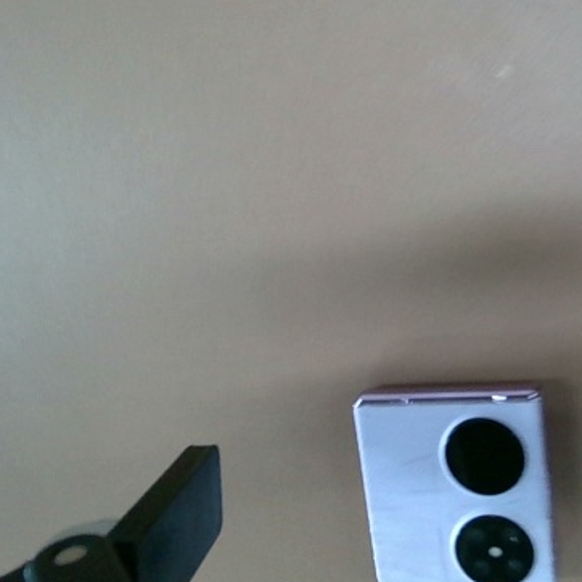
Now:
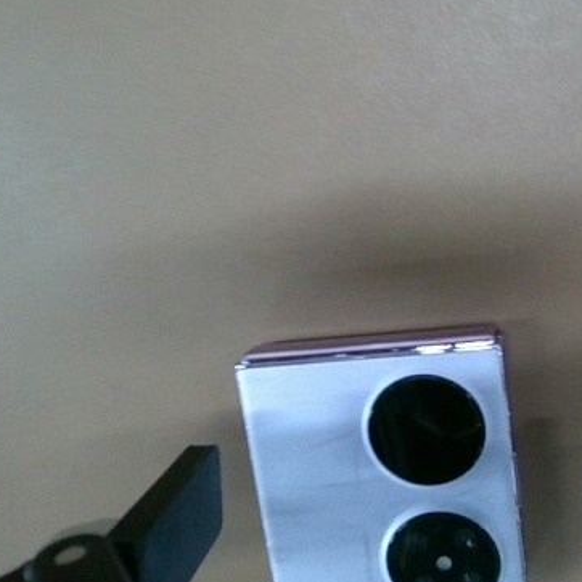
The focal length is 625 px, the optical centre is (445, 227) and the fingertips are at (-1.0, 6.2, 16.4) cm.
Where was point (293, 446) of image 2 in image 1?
[391, 462]
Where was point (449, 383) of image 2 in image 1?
[502, 424]
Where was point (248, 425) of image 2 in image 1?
[360, 445]
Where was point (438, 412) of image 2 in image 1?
[493, 440]
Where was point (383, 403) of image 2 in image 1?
[454, 435]
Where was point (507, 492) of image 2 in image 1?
[542, 503]
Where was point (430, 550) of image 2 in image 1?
[485, 542]
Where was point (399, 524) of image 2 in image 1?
[464, 522]
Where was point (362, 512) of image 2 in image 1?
[438, 511]
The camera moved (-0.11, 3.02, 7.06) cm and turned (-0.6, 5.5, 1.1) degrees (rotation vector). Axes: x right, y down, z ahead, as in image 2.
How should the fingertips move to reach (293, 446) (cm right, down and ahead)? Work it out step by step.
In image 1: (391, 462)
Lens distortion: small
With the camera's turn undone = (391, 462) rotated by (0.6, -5.5, -1.1) degrees = (335, 459)
Shift in x = 335 - 293 = 42 px
Pixels from centre = 335 - 445 = -110 px
Depth = (focal length * move right - pixels from centre * move ahead) / shift = (625 * (-0.11) - (-110) * 7.06) / 42 = (-68.75 - (-776.6)) / 42 = 707.85 / 42 = 16.9 cm
Right of the camera = (x - centre x) * depth / focal length = (293 - 445) * 16.9 / 625 = -4.1 cm
Down from the camera = (y - centre y) * depth / focal length = (446 - 227) * 16.9 / 625 = 5.9 cm
Offset = (right, down, depth) - fingertips = (-4.1, 5.9, 16.9) - (-1.0, 6.2, 16.4) = (-3.1, -0.3, 0.5) cm
If I closed now, would that point be between the fingertips? maybe
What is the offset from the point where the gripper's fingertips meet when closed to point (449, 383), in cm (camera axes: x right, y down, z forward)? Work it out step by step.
In image 1: (502, 424)
Lens distortion: small
With the camera's turn undone = (502, 424) rotated by (0.6, -5.5, -1.1) degrees = (445, 415)
Shift in y = 415 - 383 = 32 px
Pixels from centre = 415 - 227 = 188 px
Depth = (focal length * move down - pixels from centre * move ahead) / shift = (625 * 3.02 - 188 * 7.06) / 32 = (1887.5 - 1327.28) / 32 = 560.22 / 32 = 17.5 cm
Right of the camera = (x - centre x) * depth / focal length = (449 - 445) * 17.5 / 625 = 0.1 cm
Down from the camera = (y - centre y) * depth / focal length = (383 - 227) * 17.5 / 625 = 4.4 cm
Offset = (right, down, depth) - fingertips = (0.1, 4.4, 17.5) - (-1.0, 6.2, 16.4) = (1.1, -1.8, 1.1) cm
If I closed now, would that point be between the fingertips? maybe
